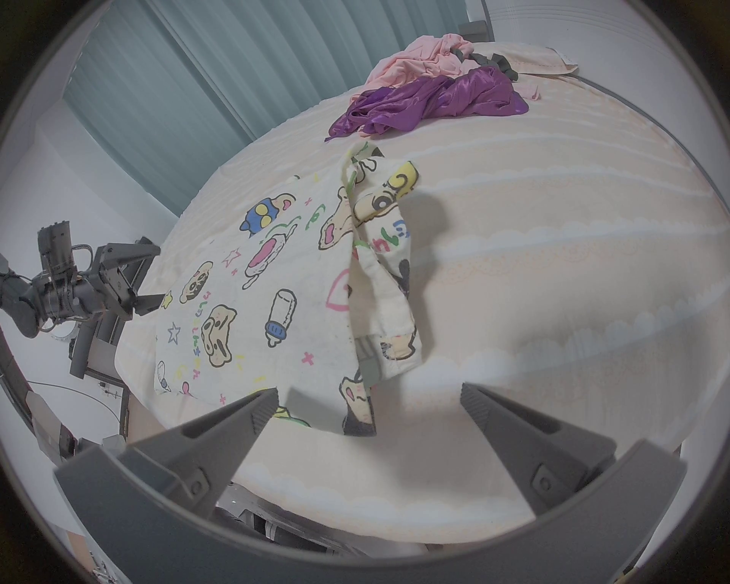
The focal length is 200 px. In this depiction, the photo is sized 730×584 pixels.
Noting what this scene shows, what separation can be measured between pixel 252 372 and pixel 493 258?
176 mm

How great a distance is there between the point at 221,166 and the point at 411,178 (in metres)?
1.655

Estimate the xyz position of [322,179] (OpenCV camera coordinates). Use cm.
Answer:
(-3.6, -9.6, 15.2)

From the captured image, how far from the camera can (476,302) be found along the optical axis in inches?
4.14

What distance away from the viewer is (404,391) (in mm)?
99

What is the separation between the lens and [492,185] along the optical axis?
0.457 feet

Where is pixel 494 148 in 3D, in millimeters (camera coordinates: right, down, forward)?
(142, -158, 161)

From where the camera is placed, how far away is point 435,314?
0.112 metres

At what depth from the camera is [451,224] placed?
0.447 feet

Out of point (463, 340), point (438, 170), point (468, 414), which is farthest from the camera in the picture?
point (438, 170)

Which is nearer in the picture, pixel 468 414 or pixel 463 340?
pixel 468 414

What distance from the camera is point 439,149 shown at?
0.624 ft

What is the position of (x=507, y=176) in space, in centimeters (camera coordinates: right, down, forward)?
(12.9, -10.5, 13.7)

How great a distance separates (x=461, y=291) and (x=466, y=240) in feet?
0.130

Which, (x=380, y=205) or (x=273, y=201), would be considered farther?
(x=273, y=201)

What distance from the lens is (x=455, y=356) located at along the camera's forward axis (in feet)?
0.318

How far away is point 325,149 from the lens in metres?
0.309

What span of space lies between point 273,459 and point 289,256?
5.58 inches

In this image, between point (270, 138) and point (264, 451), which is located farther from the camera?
point (270, 138)

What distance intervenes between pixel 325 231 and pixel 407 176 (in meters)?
0.056

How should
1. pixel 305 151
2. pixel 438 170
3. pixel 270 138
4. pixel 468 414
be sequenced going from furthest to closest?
pixel 270 138, pixel 305 151, pixel 438 170, pixel 468 414

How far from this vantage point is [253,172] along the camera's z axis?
17.99 inches

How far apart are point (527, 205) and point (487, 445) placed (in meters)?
0.163
